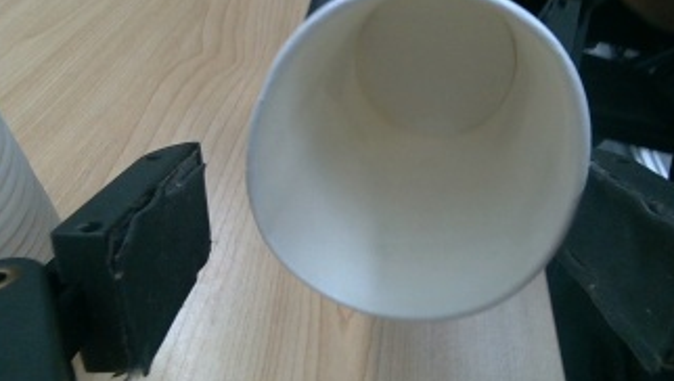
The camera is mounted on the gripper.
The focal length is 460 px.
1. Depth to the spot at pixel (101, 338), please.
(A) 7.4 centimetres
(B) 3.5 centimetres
(A) 7.4 centimetres
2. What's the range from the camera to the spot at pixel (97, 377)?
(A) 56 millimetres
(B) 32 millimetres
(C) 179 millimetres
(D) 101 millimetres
(C) 179 millimetres
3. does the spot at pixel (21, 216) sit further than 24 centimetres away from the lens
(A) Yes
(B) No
(B) No
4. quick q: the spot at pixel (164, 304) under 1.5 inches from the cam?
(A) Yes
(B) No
(B) No
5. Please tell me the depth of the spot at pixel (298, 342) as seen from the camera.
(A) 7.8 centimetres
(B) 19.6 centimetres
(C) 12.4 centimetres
(B) 19.6 centimetres
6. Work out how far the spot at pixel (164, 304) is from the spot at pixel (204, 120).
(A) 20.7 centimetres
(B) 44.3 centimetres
(A) 20.7 centimetres
